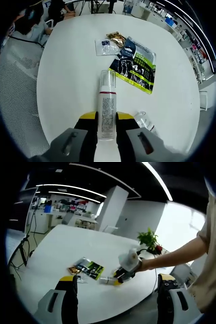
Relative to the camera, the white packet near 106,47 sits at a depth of 17.6 cm.
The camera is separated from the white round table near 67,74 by 14.0 cm.
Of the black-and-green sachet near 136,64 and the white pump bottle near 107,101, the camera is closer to the white pump bottle.
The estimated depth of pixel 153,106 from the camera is 13.7 cm.
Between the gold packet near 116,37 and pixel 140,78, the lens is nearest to pixel 140,78.
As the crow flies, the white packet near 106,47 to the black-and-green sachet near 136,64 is 9.1 cm.
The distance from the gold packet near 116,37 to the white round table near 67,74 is 17.8 cm.
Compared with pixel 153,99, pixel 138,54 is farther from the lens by 3.7 cm.
